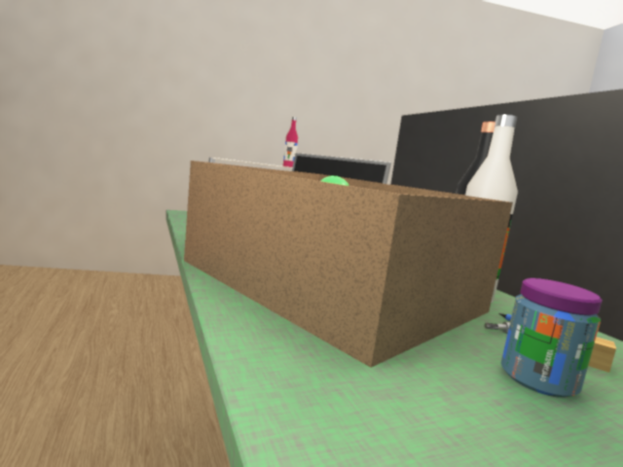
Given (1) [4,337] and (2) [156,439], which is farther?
(1) [4,337]

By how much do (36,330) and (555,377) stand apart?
232.2cm

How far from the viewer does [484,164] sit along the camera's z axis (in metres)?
0.61

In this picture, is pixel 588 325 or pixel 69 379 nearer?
pixel 588 325

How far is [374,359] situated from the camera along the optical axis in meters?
0.37

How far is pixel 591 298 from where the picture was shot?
345 millimetres

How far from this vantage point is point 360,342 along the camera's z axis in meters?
0.37

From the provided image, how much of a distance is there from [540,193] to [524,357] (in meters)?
0.69

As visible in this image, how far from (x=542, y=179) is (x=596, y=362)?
60.4 cm

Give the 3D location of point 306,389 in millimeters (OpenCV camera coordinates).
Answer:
(-5, 132, 317)

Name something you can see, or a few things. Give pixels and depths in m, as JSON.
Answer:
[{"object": "jar", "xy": [551, 337], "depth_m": 0.344}]

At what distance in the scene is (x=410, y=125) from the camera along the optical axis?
54.21 inches

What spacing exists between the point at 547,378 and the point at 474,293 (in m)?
0.18

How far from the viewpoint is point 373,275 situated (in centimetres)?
36.1

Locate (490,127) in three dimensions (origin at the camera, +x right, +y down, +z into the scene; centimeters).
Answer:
(31.7, -18.8, 66.9)

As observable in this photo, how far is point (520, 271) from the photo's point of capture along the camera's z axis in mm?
953

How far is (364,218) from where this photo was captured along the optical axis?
0.37m
